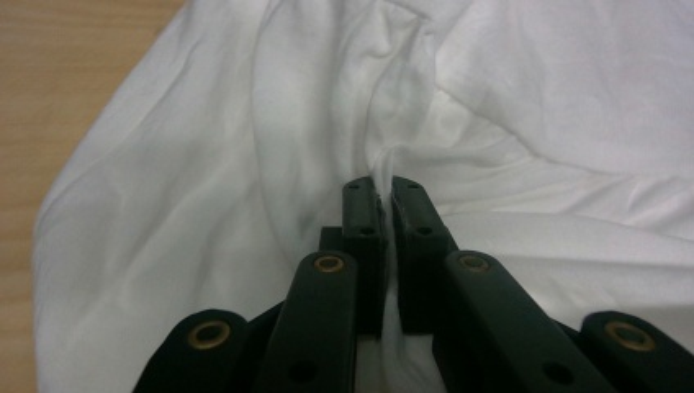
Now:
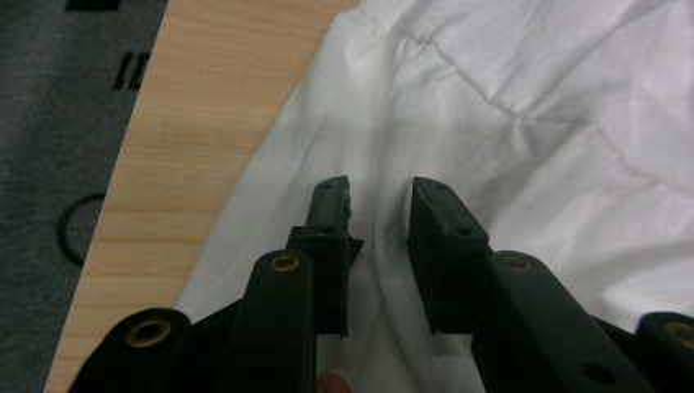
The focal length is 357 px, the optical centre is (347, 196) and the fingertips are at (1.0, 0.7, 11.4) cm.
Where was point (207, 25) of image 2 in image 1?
[17, 22]
